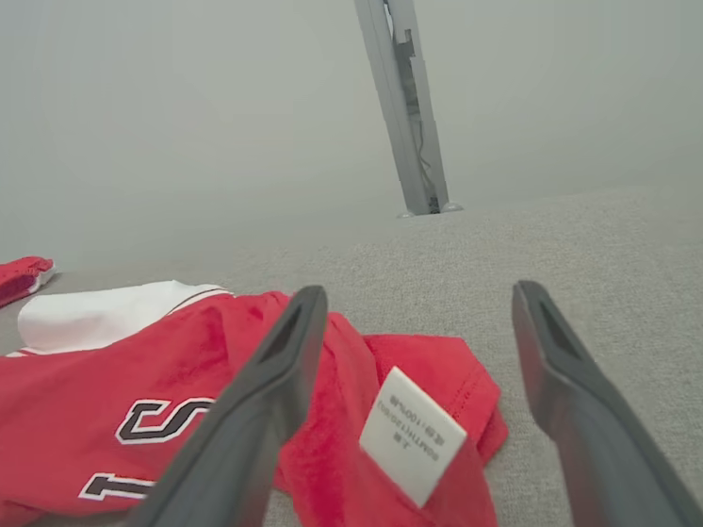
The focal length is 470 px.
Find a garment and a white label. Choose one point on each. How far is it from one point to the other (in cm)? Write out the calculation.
Garment: at (51, 429), depth: about 23.2 cm
White label: at (411, 438), depth: about 12.1 cm
Offset across the image: about 18.8 cm
Depth offset = 23.2 - 12.1 = 11.1 cm
Straight-line distance = sqrt(offset across the image^2 + depth offset^2) = sqrt(18.8^2 + 11.1^2) = 21.8 cm
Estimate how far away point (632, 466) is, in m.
0.063
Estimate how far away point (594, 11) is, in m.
0.565
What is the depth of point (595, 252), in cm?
31.5
